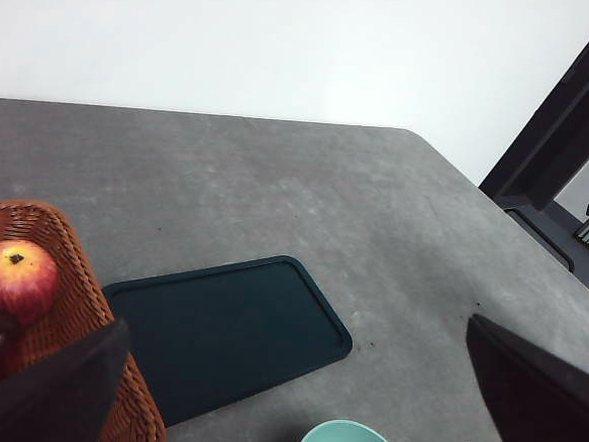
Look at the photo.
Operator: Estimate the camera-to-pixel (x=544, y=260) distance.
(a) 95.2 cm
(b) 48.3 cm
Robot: (a)
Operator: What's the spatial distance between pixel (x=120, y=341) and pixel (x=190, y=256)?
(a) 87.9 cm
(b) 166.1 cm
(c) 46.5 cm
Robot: (c)
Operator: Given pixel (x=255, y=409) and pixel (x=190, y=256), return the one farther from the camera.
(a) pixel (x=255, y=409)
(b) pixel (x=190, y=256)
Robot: (b)
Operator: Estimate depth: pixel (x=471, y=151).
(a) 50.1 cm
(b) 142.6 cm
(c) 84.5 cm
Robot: (b)
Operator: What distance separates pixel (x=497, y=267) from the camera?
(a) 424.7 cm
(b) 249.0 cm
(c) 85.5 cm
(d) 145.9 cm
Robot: (c)
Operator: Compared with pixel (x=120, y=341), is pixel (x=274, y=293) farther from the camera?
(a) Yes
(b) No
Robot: (a)
